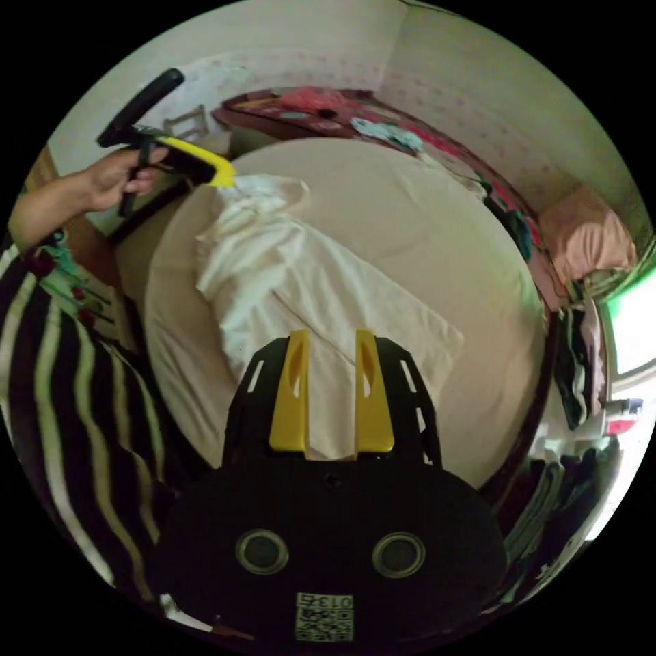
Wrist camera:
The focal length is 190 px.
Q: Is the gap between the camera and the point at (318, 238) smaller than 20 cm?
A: no
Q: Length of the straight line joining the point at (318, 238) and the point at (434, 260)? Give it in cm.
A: 25.2 cm
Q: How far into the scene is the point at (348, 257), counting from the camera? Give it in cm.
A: 32.5 cm
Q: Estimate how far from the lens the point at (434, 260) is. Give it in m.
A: 0.361 m
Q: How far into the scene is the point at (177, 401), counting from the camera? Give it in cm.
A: 23.4 cm
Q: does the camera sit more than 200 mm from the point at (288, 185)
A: yes
